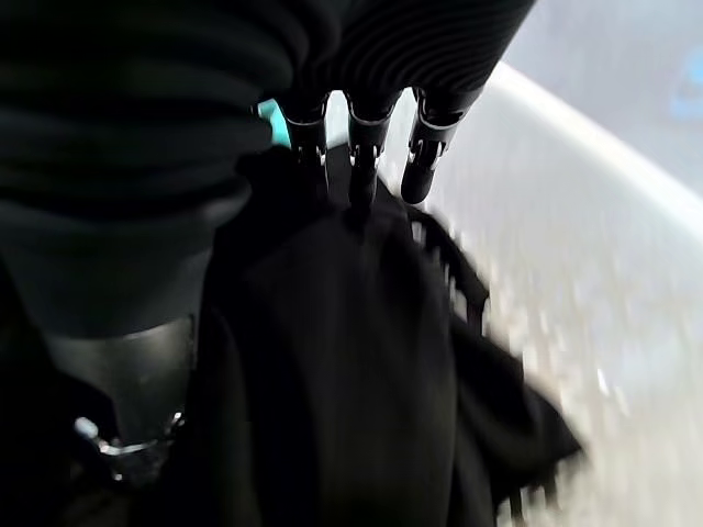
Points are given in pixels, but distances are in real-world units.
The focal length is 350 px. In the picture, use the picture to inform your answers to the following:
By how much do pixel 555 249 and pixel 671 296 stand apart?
5.3cm

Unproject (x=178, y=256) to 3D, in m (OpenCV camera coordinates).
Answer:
(-0.026, -0.004, 0.058)

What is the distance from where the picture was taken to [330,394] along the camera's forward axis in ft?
0.43

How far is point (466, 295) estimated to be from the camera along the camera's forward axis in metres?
0.21

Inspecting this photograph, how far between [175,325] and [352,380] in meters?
0.08

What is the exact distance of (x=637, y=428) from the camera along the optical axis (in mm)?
159

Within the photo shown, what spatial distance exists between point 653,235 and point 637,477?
110 millimetres

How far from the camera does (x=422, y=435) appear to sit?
5.50 inches

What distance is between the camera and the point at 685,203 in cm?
16.5

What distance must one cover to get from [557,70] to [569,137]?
0.987ft

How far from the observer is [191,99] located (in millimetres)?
47

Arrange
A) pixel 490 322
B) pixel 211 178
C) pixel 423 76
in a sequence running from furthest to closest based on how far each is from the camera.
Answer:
pixel 490 322 → pixel 423 76 → pixel 211 178

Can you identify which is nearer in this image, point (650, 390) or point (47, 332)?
point (47, 332)

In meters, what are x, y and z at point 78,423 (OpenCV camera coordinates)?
(-0.061, 0.035, 0.083)

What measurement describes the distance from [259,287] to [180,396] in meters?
0.06

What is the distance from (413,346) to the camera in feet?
0.50

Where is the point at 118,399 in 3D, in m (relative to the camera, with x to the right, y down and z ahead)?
(-0.046, 0.025, 0.073)

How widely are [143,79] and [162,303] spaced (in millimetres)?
36

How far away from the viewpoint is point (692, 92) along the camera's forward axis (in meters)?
0.33

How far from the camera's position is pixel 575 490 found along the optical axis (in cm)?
15.5

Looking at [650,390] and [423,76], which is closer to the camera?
[423,76]

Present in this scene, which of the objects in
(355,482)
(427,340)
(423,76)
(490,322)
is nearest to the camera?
(423,76)

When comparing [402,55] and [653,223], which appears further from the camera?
[653,223]
